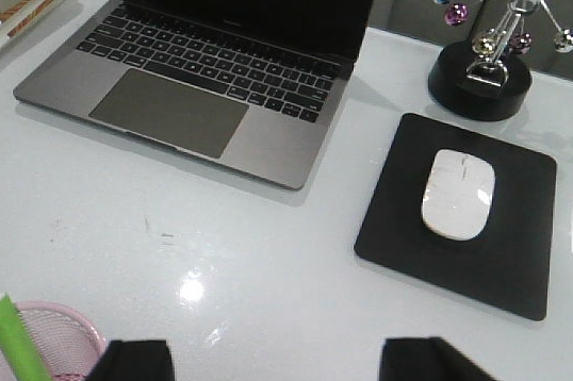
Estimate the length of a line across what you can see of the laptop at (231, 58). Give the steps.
Real size ≈ 29.6 cm
Edge pixels: (96, 14), (341, 94)
Size in pixels = √((341 - 96)² + (94 - 14)²) = 258 px
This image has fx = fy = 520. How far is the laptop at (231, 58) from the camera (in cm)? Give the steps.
Distance from the camera = focal length × real size / size in pixels = 520 × 29.6 / 258 = 59.7 cm
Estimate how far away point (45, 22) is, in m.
0.605
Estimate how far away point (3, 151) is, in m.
0.484
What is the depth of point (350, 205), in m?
0.483
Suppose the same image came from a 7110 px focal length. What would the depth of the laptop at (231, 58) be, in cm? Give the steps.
Distance from the camera = focal length × real size / size in pixels = 7110 × 29.6 / 258 = 815.7 cm
